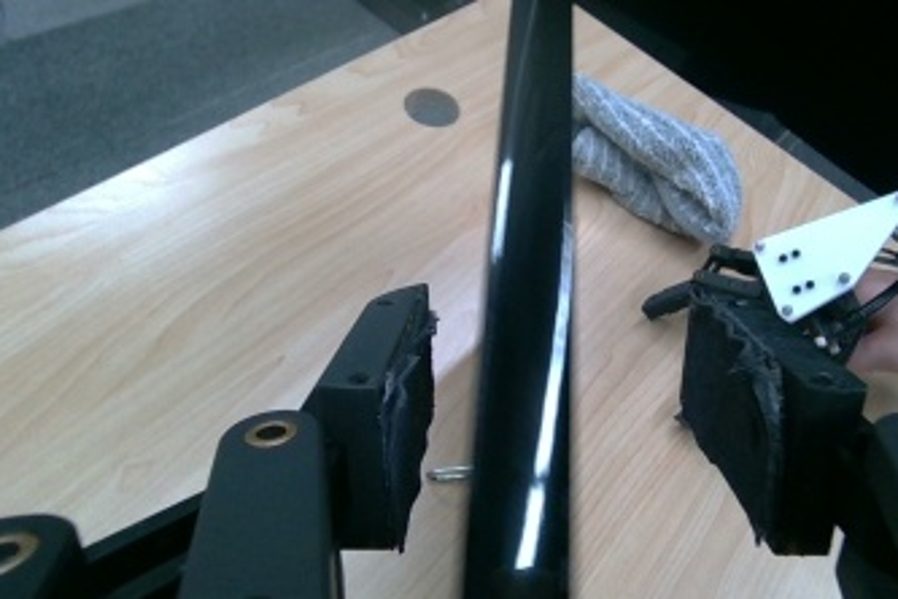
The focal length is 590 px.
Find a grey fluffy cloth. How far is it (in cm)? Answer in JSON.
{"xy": [653, 157], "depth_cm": 45.5}
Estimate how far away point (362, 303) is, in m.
0.40
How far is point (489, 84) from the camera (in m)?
0.54
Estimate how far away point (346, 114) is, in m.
0.49
